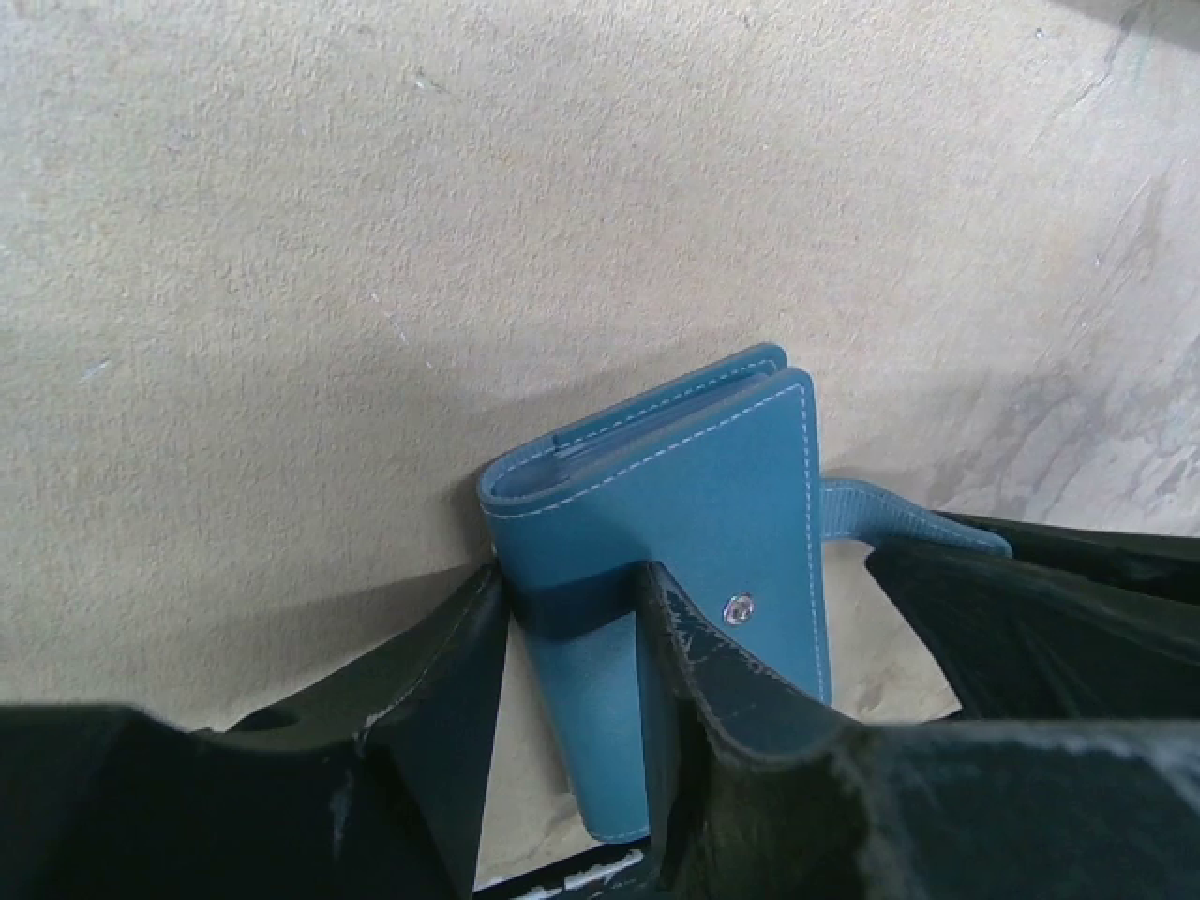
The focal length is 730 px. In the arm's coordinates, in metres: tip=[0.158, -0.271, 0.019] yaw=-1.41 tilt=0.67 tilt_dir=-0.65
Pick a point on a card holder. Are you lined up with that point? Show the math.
Card holder: at (683, 492)
Spot straight below the gripper: (569, 579)
Error right in the image ≈ 0.021 m
Error up in the image ≈ 0.019 m
Image right, in the arm's axes = (cos(yaw), sin(yaw)) = (cos(-1.41), sin(-1.41)) = (0.160, -0.987)
Image up, in the arm's axes = (-sin(yaw), cos(yaw)) = (0.987, 0.160)
Move = error right × image right + error up × image up = 0.021 × (0.160, -0.987) + 0.019 × (0.987, 0.160) = (0.022, -0.018) m
Goal = tip + move = (0.158, -0.271) + (0.022, -0.018) = (0.180, -0.289) m
Distance to move = √(0.022² + (-0.018)²) = 0.028 m
Lined up (within 0.02 m)? 0.028 ≥ 0.02, so no
